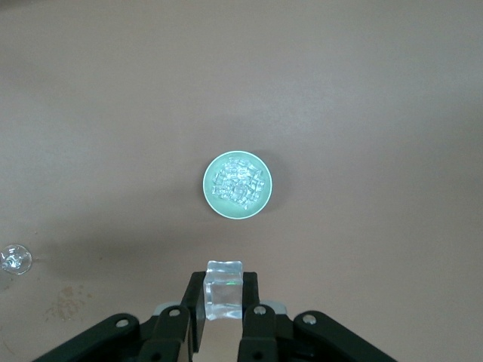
Check whether the width of the pale green bowl is under 9 cm. Return a boolean.
false
The pale green bowl is how far from the camera, in cm?
59.6 cm
